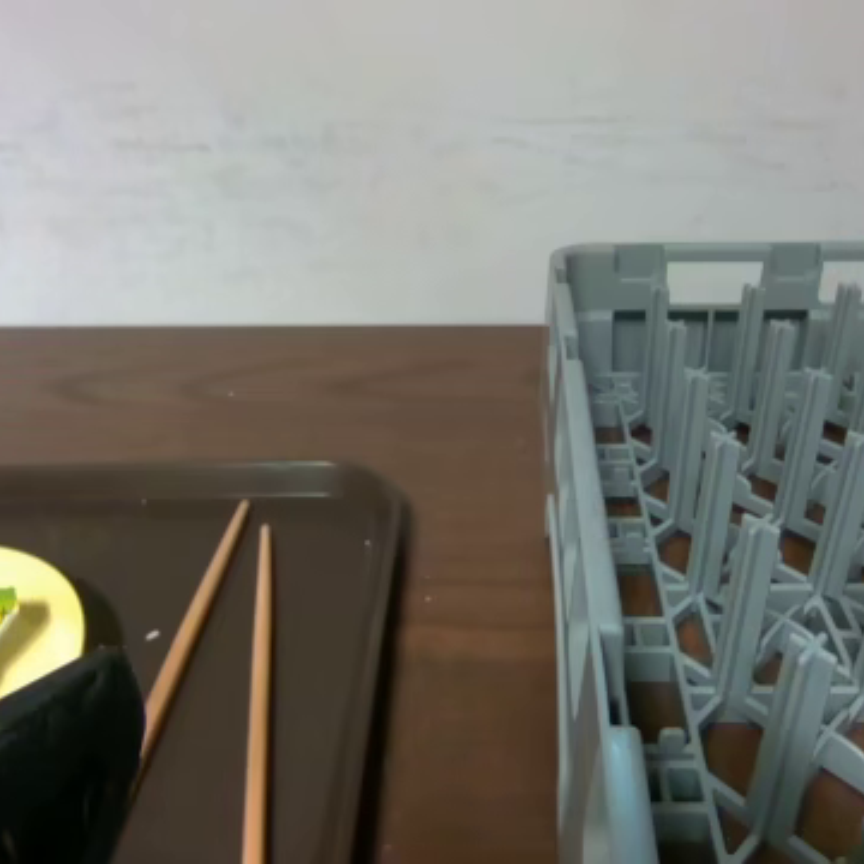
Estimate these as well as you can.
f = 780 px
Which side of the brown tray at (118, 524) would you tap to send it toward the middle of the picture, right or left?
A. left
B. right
A
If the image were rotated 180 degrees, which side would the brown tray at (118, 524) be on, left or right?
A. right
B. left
A
